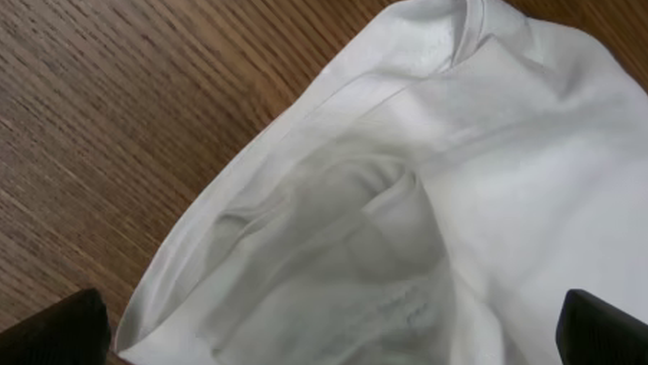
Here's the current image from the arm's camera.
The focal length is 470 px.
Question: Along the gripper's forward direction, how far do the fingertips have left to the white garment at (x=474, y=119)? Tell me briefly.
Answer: 6 centimetres from the fingertips.

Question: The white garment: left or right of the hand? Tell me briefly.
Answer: I'm going with right.

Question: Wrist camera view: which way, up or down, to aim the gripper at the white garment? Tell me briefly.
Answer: In the picture, up.

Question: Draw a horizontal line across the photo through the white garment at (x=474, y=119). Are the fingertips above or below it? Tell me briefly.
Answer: In the photo, the fingertips are below the white garment at (x=474, y=119).

